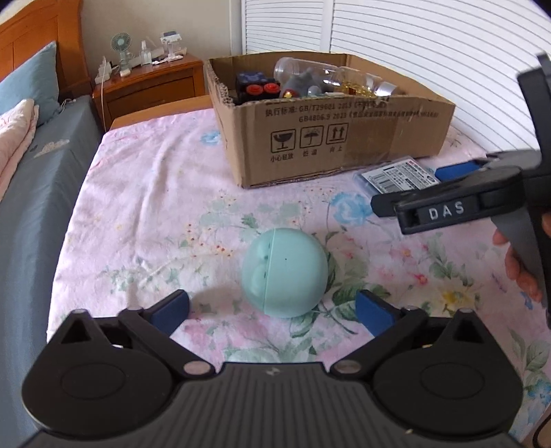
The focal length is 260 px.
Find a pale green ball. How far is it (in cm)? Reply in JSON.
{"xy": [283, 272], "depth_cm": 14.0}
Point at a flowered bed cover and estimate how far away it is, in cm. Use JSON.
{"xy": [144, 214], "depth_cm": 20.1}
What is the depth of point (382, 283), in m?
0.16
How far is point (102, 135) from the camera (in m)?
0.86
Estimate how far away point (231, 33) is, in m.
1.12
